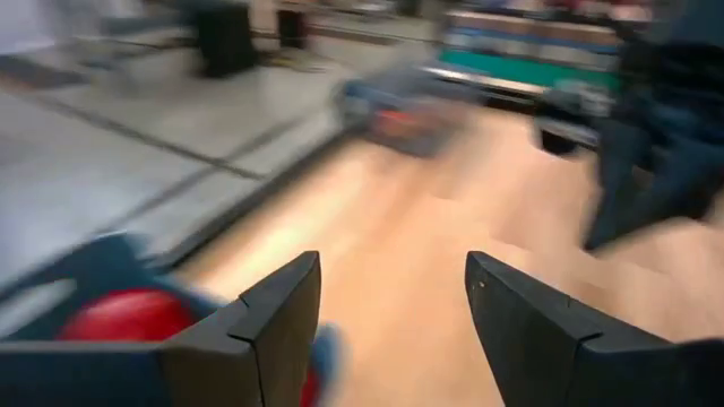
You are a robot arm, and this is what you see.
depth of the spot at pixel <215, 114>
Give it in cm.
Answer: Depth: 277.9 cm.
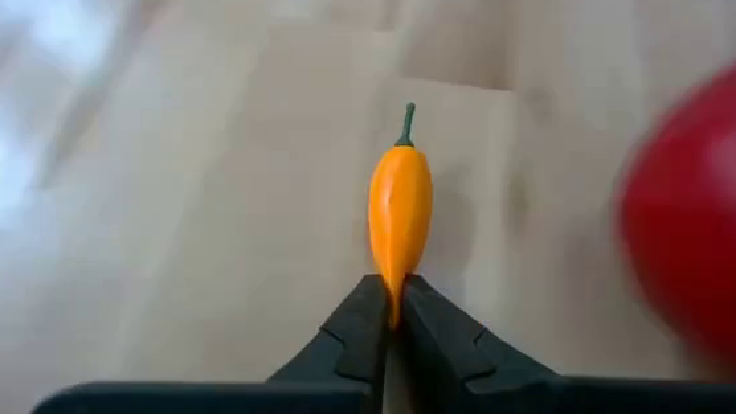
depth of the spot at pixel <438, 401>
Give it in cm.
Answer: Depth: 6.9 cm.
